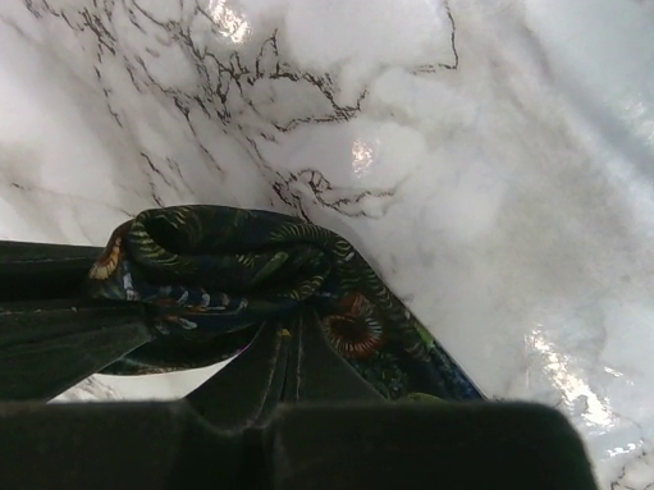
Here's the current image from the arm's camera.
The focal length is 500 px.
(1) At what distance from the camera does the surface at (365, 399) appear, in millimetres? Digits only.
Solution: 78
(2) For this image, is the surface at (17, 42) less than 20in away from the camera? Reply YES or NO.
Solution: YES
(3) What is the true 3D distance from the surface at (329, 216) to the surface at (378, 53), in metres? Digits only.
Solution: 0.046
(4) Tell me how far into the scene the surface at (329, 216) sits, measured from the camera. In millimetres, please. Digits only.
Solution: 146
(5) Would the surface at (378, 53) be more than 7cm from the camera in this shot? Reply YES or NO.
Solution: YES
